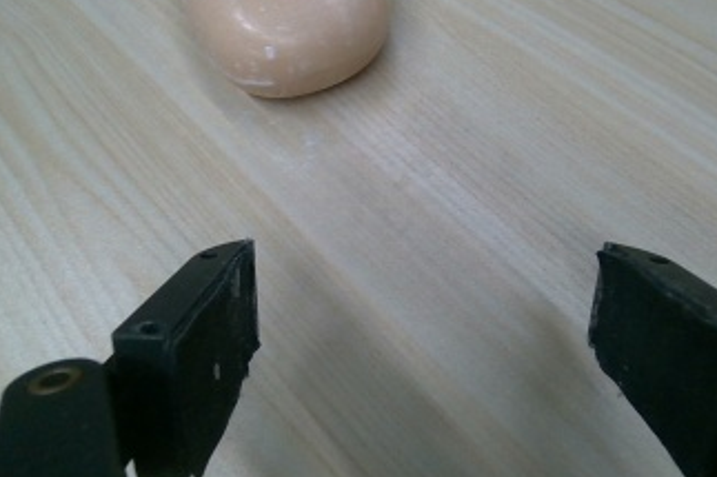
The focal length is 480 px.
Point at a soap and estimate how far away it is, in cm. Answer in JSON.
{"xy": [289, 23], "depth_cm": 12.4}
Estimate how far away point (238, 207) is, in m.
0.132
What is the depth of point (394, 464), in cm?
10.9
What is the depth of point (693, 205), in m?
0.126
